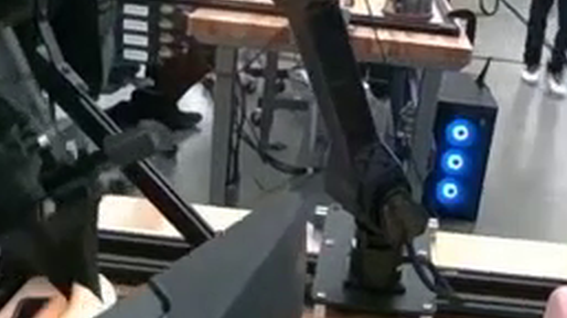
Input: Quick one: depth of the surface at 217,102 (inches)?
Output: Relative to the camera, the surface at 217,102 sits at a depth of 81.7 in.
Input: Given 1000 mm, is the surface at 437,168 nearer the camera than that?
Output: Nope
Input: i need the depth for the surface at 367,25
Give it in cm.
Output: Seen from the camera, the surface at 367,25 lies at a depth of 196.0 cm.
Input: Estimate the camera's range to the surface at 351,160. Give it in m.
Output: The estimated depth of the surface at 351,160 from the camera is 0.666 m.
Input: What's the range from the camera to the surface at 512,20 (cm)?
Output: The surface at 512,20 lies at roughly 570.0 cm from the camera.
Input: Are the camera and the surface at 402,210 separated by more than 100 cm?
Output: Nope
